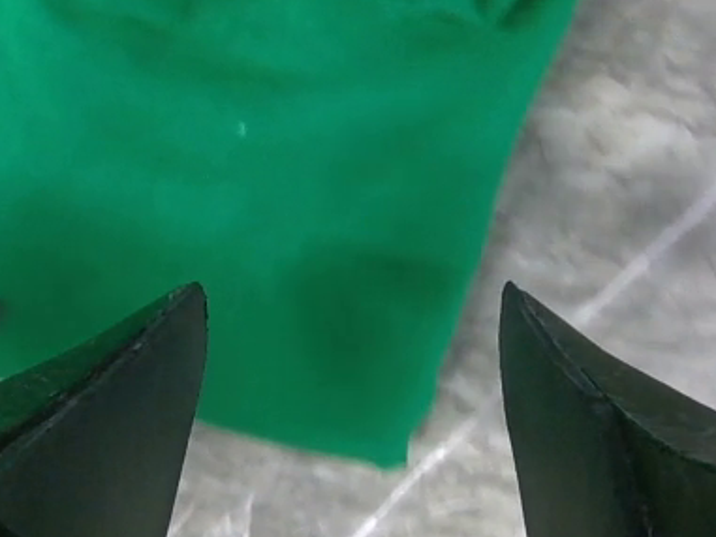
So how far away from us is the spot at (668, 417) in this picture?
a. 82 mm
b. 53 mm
a
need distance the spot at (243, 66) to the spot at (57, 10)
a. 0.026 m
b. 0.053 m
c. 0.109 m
b
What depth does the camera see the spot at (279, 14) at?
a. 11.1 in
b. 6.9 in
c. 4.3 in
b
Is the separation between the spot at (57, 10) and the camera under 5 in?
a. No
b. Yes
a
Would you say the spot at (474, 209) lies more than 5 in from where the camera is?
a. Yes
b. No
a
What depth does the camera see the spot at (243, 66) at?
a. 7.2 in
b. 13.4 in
a
